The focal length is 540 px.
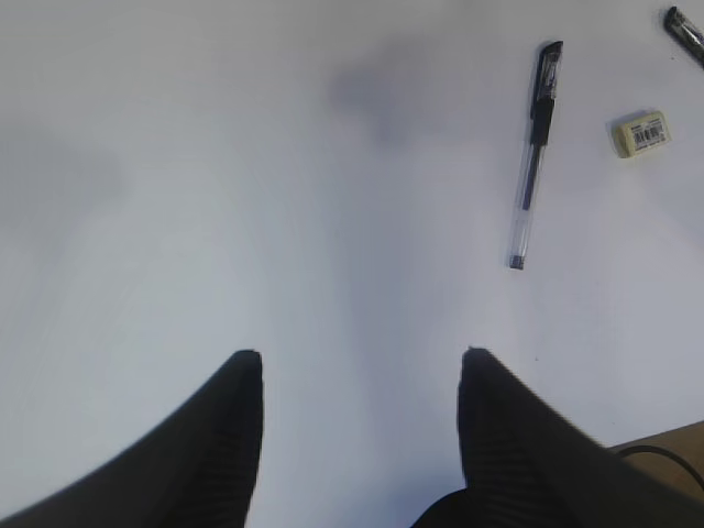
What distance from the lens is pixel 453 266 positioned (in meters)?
0.357

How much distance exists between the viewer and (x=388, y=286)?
0.350 meters

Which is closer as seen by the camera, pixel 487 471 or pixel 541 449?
pixel 541 449

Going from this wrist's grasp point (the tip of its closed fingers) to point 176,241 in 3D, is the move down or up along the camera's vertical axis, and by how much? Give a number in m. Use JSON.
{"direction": "up", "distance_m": 0.034}

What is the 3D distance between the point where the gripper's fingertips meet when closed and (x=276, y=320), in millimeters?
225

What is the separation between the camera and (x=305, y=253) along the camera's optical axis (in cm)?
34.1

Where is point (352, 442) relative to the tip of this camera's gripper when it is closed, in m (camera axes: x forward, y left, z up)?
(0.228, 0.002, -0.095)

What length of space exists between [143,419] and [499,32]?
332 millimetres

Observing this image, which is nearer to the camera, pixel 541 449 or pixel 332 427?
pixel 541 449

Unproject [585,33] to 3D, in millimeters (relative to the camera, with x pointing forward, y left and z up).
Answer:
(367, -157, 143)

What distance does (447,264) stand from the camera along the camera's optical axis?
356 millimetres

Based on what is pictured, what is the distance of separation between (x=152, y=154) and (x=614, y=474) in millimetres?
308

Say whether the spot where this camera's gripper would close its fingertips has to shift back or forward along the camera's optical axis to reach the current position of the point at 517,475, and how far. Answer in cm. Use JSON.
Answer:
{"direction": "back", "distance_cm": 3.6}

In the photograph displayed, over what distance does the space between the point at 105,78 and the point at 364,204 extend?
17.0cm

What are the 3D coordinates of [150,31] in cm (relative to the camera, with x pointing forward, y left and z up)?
(32.3, 12.0, 12.7)

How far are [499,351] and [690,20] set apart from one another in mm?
267

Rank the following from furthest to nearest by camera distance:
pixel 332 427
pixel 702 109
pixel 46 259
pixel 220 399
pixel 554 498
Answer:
pixel 702 109 → pixel 332 427 → pixel 46 259 → pixel 220 399 → pixel 554 498

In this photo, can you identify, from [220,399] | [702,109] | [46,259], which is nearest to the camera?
[220,399]

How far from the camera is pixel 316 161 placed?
13.40 inches

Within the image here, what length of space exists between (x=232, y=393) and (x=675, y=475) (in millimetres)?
415

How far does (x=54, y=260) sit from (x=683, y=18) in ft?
1.433

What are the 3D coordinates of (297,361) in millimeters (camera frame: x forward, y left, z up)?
(342, 35, -73)

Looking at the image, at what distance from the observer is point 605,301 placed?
37.4cm

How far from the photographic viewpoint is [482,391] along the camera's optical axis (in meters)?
0.100

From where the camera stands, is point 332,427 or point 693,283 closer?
point 332,427

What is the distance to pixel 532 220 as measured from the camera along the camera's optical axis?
36.4cm

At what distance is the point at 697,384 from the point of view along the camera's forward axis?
38.8 centimetres
